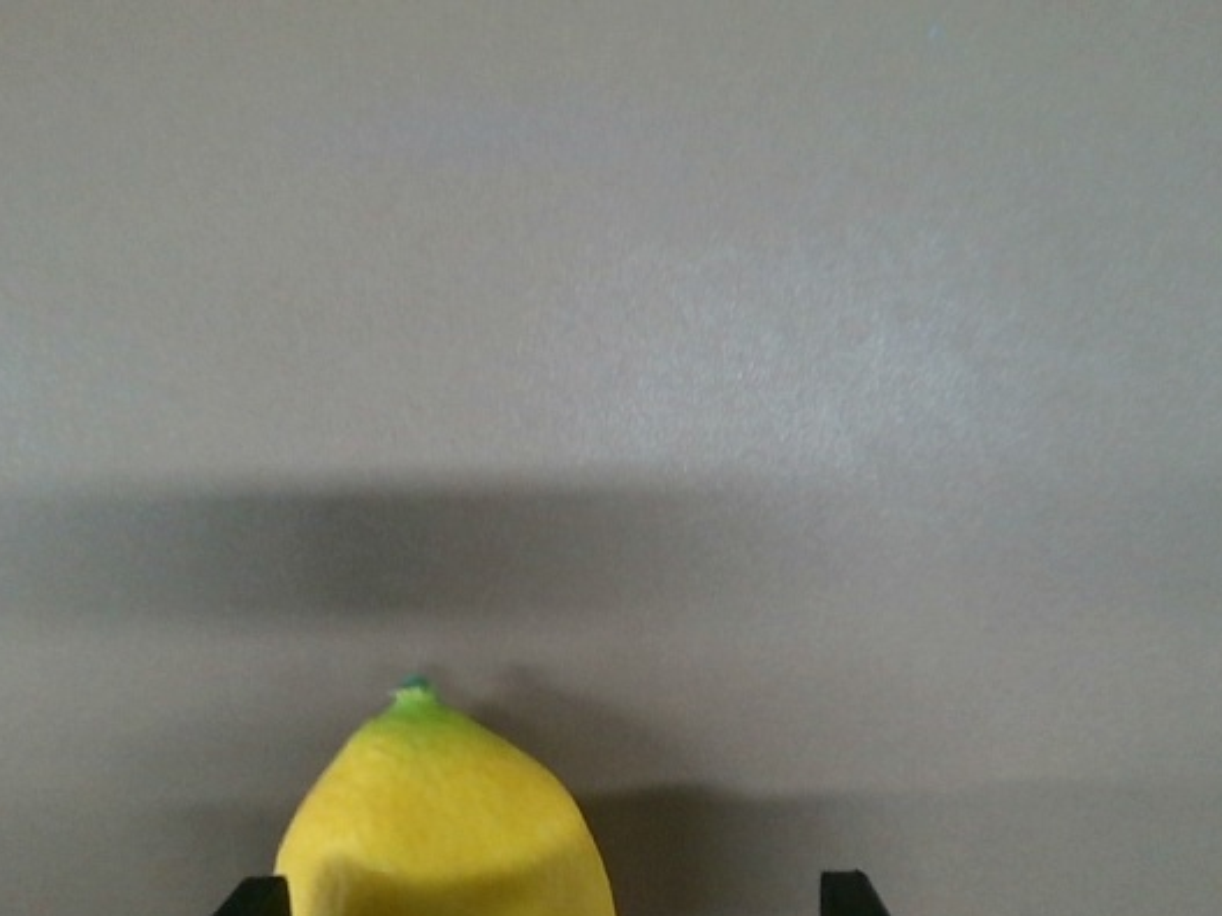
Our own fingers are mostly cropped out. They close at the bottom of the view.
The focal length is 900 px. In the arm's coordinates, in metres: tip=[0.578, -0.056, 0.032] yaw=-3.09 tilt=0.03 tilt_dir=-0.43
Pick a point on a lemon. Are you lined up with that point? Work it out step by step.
Lemon: at (455, 903)
Spot straight below the gripper: (558, 886)
Offset right in the image ≈ -0.017 m
Offset up in the image ≈ 0.003 m
Image right, in the arm's axes = (cos(yaw), sin(yaw)) = (cos(-3.09), sin(-3.09)) = (-0.999, -0.052)
Image up, in the arm's axes = (-sin(yaw), cos(yaw)) = (0.052, -0.999)
Move = offset right · image right + offset up · image up = -0.017 · (-0.999, -0.052) + 0.003 · (0.052, -0.999) = (0.017, -0.002) m
New position = tip + move = (0.578, -0.056) + (0.017, -0.002) = (0.595, -0.058) m
Length of the move = √(0.017² + (-0.002)²) = 0.017 m
Lined up (within 0.02 m)? 0.017 < 0.02, so yes
